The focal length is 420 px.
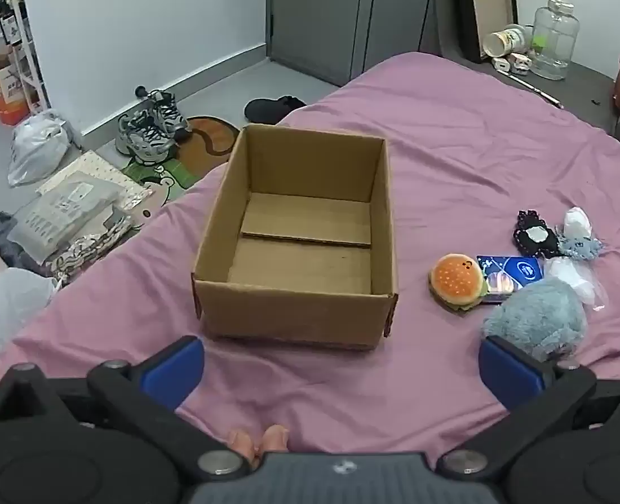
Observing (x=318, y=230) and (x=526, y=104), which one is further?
(x=526, y=104)

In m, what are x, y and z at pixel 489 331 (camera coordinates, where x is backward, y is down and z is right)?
(-0.334, 0.069, 0.153)

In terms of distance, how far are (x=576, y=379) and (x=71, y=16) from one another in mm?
1435

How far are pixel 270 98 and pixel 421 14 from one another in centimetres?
59.6

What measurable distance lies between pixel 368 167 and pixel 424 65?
1.390 feet

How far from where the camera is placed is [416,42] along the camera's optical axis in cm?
128.3

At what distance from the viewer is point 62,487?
0.160ft

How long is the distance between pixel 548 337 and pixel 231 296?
0.835 feet

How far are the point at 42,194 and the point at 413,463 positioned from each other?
54.24 inches

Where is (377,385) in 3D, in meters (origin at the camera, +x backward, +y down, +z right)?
(-0.354, 0.118, 0.058)

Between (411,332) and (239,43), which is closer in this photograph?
(411,332)

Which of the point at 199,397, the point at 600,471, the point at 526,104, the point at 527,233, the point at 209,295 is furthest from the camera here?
the point at 526,104

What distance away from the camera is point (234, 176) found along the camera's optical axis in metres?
0.41

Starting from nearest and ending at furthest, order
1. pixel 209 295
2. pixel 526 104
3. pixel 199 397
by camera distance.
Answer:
1. pixel 209 295
2. pixel 199 397
3. pixel 526 104

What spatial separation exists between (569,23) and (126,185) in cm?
127.0

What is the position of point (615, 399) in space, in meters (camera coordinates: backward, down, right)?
(-0.071, 0.034, 0.068)

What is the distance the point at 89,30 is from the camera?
1.07 metres

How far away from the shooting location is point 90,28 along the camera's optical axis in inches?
42.00

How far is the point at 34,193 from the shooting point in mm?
1133

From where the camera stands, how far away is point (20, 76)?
1.27m

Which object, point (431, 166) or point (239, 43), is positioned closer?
point (431, 166)

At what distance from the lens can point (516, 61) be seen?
84.1 centimetres

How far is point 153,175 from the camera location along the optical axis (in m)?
1.19
